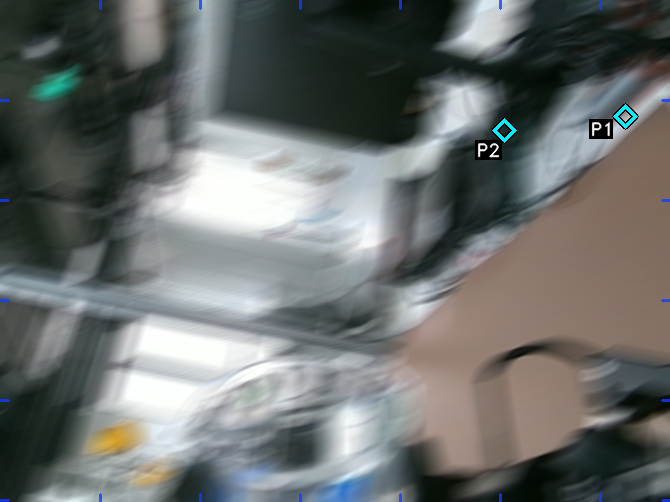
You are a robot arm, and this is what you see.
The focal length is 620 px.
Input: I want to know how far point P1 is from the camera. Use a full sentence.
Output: The photo places point P1 at a depth of 0.621 m.
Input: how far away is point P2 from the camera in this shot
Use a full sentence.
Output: The distance between the lens and point P2 is 0.796 m.
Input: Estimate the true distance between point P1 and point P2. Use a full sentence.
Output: The direct distance between point P1 and point P2 works out to 0.193 m.
